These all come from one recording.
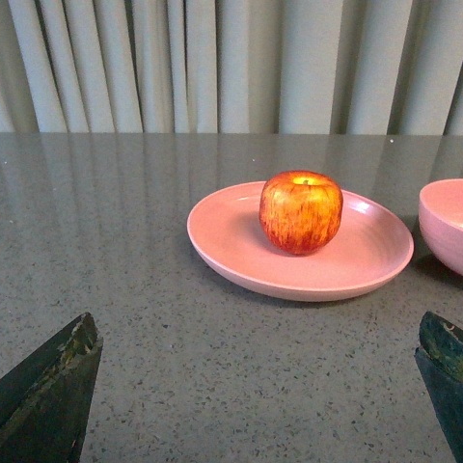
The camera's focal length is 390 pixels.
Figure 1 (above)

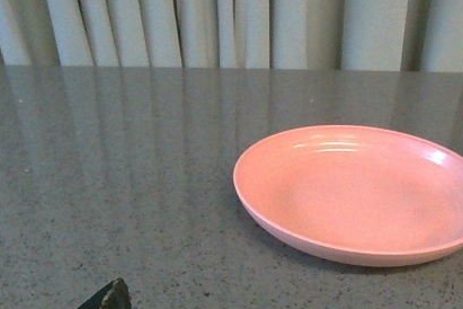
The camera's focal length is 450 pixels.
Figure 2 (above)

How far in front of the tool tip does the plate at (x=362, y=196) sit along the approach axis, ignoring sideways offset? About 23cm.
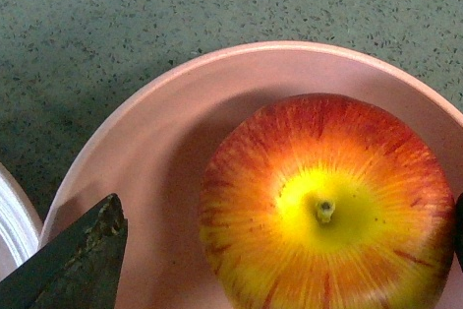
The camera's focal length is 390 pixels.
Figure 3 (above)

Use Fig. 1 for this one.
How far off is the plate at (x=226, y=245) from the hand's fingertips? About 24cm.
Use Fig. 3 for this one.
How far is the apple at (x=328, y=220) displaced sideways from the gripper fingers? 1cm right.
